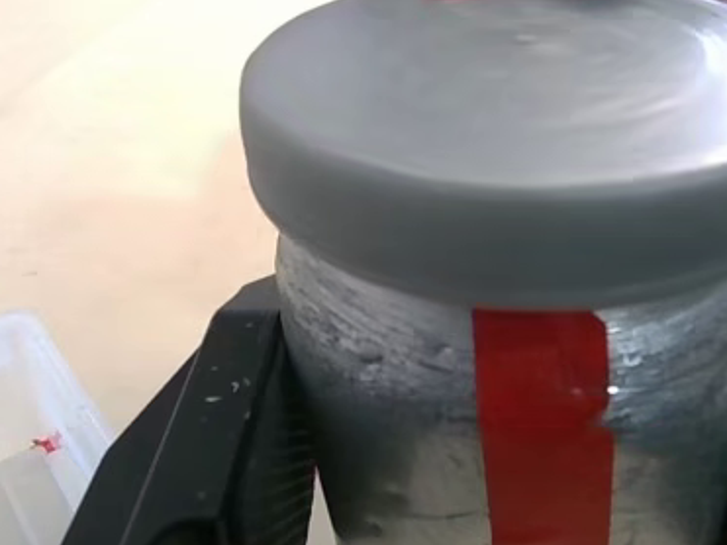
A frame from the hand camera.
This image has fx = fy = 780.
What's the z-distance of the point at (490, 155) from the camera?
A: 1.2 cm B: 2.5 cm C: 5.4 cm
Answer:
C
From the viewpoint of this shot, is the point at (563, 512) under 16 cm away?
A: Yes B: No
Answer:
A
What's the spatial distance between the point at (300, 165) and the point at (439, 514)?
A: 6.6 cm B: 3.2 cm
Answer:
B
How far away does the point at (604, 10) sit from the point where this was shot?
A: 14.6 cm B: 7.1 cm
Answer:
B
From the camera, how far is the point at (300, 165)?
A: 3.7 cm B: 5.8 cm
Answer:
B
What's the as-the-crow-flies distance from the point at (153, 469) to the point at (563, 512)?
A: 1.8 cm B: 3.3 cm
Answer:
B
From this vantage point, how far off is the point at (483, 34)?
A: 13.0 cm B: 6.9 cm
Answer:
B
